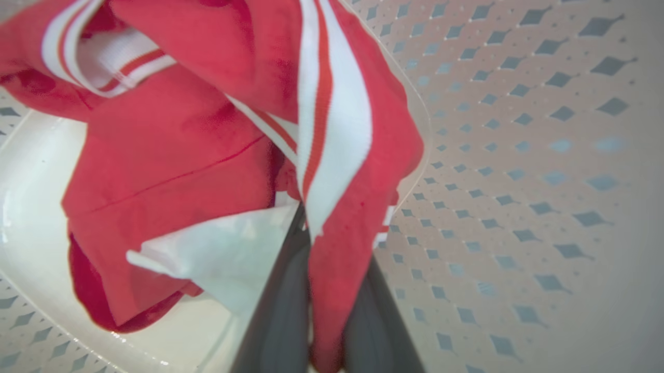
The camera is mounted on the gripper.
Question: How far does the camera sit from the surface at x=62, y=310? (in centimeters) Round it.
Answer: 14 centimeters.

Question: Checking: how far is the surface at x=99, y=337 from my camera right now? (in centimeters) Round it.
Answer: 15 centimeters.

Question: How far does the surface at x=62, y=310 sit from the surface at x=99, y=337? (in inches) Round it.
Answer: 1 inch.

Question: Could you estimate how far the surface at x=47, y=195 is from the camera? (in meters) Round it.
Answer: 0.14 meters.

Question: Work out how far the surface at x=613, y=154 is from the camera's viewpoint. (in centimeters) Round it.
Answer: 7 centimeters.

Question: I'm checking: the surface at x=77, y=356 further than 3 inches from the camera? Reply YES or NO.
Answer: YES.

